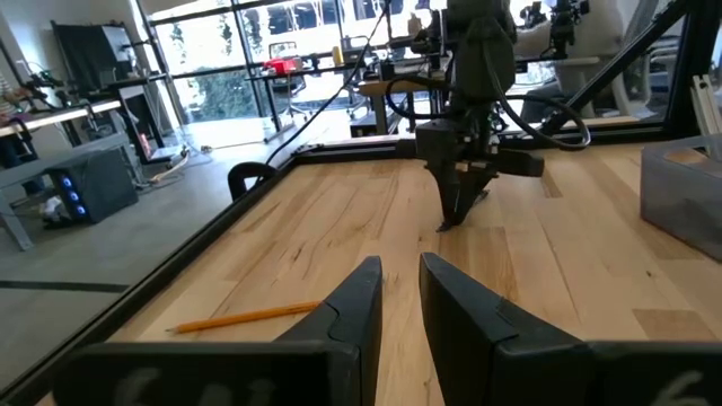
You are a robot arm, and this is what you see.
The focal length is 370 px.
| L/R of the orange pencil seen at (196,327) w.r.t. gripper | Left |
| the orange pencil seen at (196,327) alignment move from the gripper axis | Left by 0.178 meters / down by 0.180 meters |
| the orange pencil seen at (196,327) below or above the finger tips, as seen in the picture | Below |
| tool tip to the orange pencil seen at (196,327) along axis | 0.202 meters |
